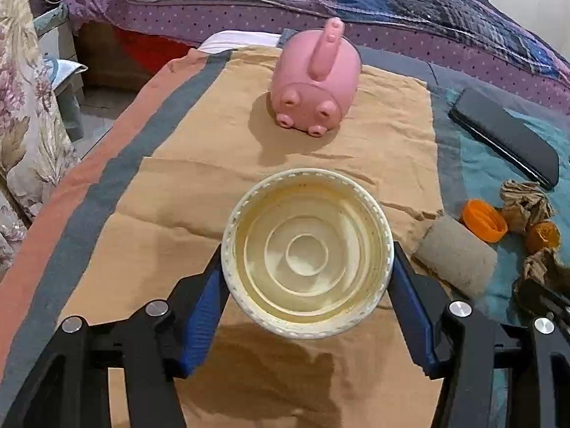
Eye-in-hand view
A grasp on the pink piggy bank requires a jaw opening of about 6.8 cm.
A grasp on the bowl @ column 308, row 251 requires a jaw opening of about 5.9 cm.
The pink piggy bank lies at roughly 22.1 cm from the camera.
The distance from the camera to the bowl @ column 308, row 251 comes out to 11.2 cm.
